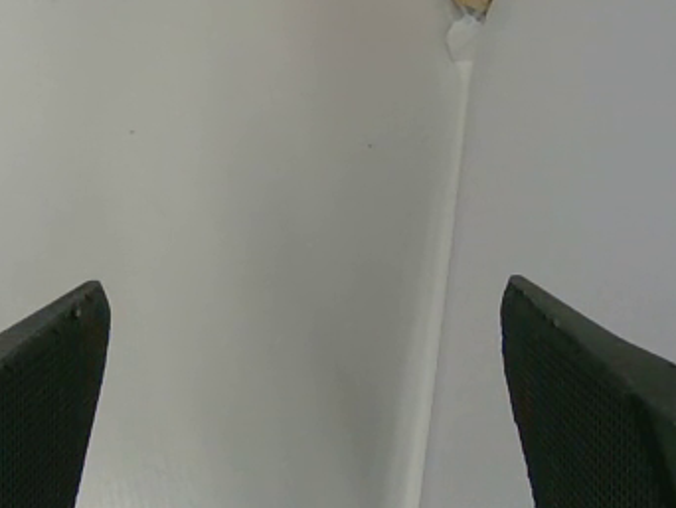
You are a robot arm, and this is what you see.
Measure the straight-line distance from the surface at (267, 89) to the surface at (552, 30).
=> ~0.230 m
What's the depth of the surface at (568, 129) in this frame?
=> ~0.260 m
For the log: distance between the surface at (548, 252) and the surface at (568, 129)?
=> ~0.042 m
What's the spatial distance between the surface at (119, 431) and the surface at (293, 469)?
=> ~0.097 m
Quick one: the surface at (267, 89) or the surface at (536, 378), which is farther out from the camera?
=> the surface at (267, 89)
From the camera, how far is the surface at (552, 30)?
=> ~0.304 m
What is the depth value of the surface at (119, 431)?
=> ~0.426 m
In terms of depth, which comes first from the camera: the surface at (293, 469) or the surface at (548, 252)?
=> the surface at (548, 252)
